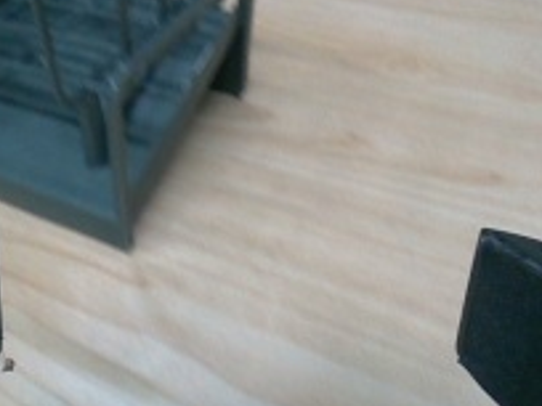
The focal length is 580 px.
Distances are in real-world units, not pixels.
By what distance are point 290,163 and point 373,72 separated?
0.234 ft

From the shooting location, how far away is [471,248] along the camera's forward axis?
0.634 ft

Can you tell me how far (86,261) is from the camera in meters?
0.176

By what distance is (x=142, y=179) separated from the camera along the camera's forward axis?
18.0 centimetres

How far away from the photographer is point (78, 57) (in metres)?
0.205

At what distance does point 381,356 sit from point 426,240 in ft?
0.157

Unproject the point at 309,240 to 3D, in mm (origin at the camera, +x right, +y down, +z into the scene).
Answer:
(12, 12, 190)

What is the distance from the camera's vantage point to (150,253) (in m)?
0.180

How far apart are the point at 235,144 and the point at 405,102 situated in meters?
0.074

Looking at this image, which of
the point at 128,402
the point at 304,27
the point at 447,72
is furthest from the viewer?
the point at 304,27

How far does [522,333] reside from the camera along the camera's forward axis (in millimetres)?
87

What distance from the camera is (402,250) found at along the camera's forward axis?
0.625 ft

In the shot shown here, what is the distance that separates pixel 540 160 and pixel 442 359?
0.099m

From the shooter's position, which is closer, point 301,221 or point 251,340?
point 251,340

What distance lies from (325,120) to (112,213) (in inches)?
3.90

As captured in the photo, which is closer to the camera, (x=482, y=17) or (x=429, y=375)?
(x=429, y=375)

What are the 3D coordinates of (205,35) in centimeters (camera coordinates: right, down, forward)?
(-2.4, -6.0, 20.8)

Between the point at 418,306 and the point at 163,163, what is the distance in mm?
91

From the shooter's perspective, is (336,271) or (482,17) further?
(482,17)

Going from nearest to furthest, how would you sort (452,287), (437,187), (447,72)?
1. (452,287)
2. (437,187)
3. (447,72)

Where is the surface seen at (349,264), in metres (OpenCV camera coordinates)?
(0.023, 0.019, 0.184)

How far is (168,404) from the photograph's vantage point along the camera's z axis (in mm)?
145

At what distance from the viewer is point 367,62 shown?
0.268 metres
